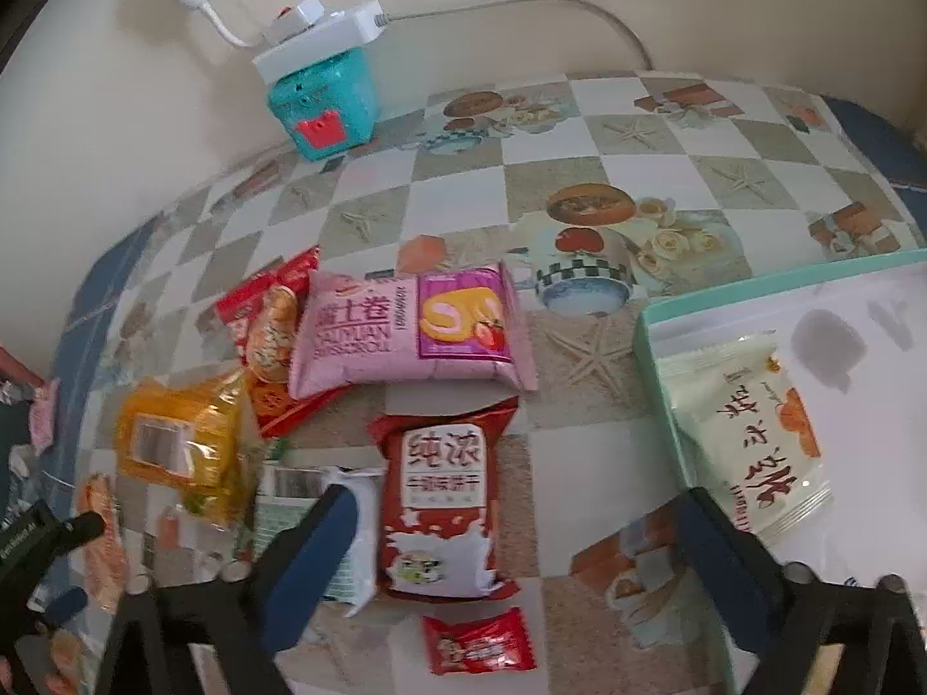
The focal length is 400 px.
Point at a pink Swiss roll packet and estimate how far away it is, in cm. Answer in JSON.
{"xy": [409, 323], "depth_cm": 15.2}
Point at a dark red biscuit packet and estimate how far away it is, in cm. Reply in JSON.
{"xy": [440, 499], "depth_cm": 13.5}
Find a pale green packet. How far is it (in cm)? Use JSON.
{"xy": [750, 427], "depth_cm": 13.3}
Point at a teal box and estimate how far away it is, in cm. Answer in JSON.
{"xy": [325, 98], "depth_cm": 23.4}
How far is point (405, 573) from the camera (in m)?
0.12
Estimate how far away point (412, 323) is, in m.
0.15
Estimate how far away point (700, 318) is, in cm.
16.4
